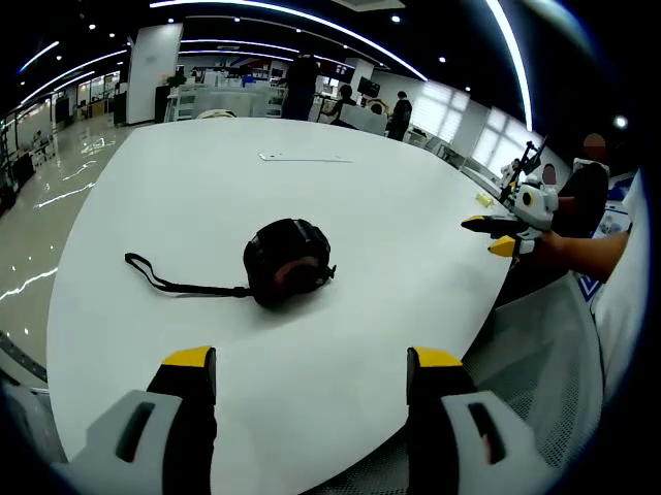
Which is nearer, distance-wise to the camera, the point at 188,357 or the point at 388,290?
the point at 188,357

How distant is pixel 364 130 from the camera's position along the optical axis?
1859mm

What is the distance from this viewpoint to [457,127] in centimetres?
431.3

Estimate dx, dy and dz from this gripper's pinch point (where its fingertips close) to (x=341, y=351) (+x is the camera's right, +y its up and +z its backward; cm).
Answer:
(1.8, -4.5, -9.4)

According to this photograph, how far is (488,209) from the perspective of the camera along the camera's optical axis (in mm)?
902

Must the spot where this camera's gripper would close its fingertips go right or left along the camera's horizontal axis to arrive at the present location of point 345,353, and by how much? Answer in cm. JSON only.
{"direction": "right", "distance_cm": 2.3}

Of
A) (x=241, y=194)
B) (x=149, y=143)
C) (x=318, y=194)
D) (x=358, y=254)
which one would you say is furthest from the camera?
(x=149, y=143)

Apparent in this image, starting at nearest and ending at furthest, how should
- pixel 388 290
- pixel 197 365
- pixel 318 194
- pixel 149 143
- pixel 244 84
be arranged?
pixel 197 365
pixel 388 290
pixel 318 194
pixel 149 143
pixel 244 84

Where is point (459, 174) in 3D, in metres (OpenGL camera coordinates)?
(1.094, 0.610, -1.380)

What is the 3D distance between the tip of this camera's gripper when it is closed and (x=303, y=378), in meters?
0.089

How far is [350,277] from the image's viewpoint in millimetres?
289

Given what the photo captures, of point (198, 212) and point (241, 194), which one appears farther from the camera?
point (241, 194)

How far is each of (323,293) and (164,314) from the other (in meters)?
0.186

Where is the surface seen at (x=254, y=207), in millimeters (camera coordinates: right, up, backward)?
(-110, 74, -349)

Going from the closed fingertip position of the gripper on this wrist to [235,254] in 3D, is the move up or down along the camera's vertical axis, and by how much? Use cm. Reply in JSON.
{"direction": "up", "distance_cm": 5.6}

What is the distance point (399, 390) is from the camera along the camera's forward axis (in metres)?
0.185

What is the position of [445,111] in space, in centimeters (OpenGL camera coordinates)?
(351.6, 393.6, -438.9)

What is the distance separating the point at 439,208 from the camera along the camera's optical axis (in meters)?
0.605

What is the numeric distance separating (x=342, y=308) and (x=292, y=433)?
0.497 ft

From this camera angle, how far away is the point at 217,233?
0.283 meters

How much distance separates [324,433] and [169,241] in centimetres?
29.2

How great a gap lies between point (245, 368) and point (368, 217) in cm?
34.8

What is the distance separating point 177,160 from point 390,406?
2.050 feet

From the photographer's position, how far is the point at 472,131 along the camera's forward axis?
4019 millimetres

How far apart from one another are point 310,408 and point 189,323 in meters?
0.143

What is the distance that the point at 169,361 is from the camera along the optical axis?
69 millimetres

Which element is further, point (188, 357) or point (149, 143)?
point (149, 143)
